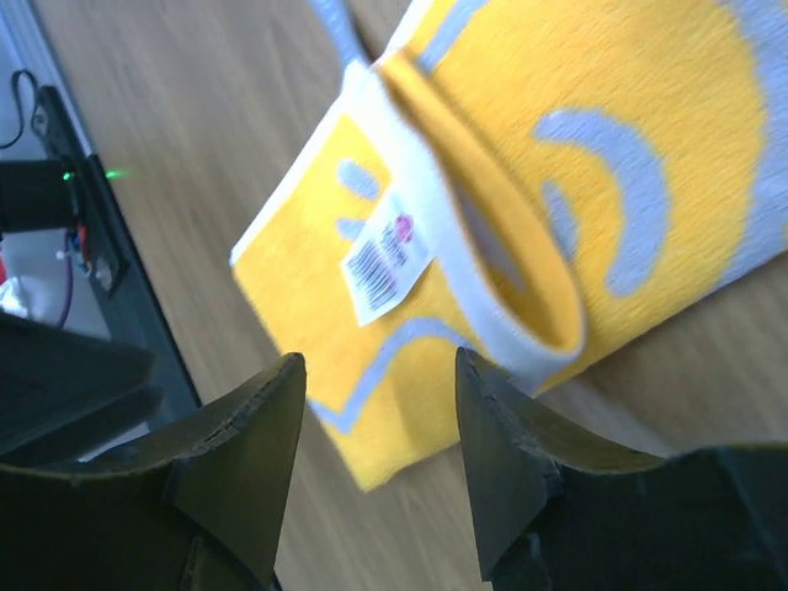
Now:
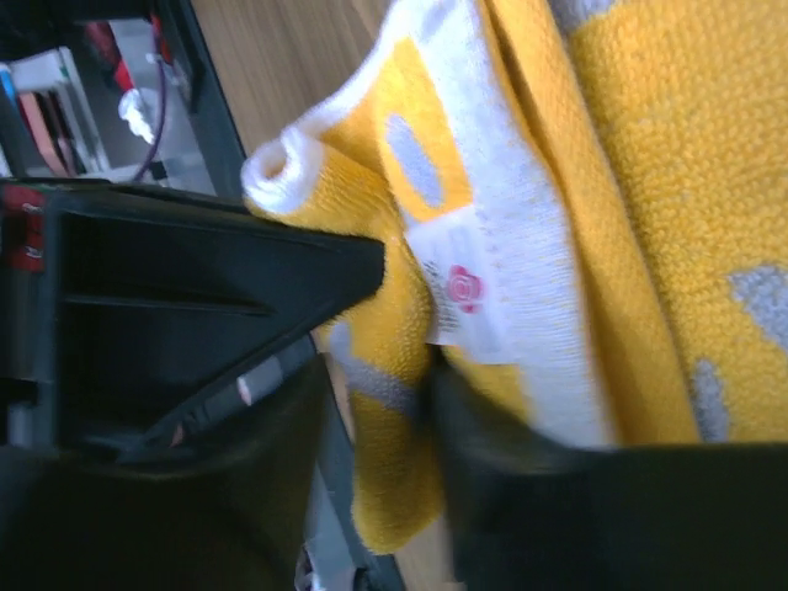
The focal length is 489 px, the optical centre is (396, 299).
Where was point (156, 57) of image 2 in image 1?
[67, 254]
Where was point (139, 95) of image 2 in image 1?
[18, 283]
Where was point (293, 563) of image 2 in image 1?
on the gripper
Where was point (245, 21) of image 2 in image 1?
[187, 236]
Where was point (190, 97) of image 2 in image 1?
[110, 287]
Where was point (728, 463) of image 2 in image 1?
on the gripper
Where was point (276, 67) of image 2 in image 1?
[215, 265]
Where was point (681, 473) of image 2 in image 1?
on the gripper
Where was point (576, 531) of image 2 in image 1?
on the gripper
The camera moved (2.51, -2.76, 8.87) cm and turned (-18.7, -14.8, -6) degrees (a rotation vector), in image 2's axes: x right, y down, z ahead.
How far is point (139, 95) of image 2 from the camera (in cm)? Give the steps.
Same point in image 1: (18, 283)
Lens distortion: small
Without the rotation = (18, 283) rotated by (18.7, 14.8, 6) degrees = (182, 99)
Disparity in x = 182 - 139 = 43 px
Pixels from centre = 182 - 396 = -214 px
Depth = (focal length * move right - pixels from centre * move ahead) / disparity = (489 * 2.51 - (-214) * 8.87) / 43 = (1227.39 - (-1898.18)) / 43 = 3125.57 / 43 = 72.7 cm
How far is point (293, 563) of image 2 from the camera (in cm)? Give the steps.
Same point in image 1: it moves with the camera, so can't triangulate
Depth by eye: about 9.7 cm
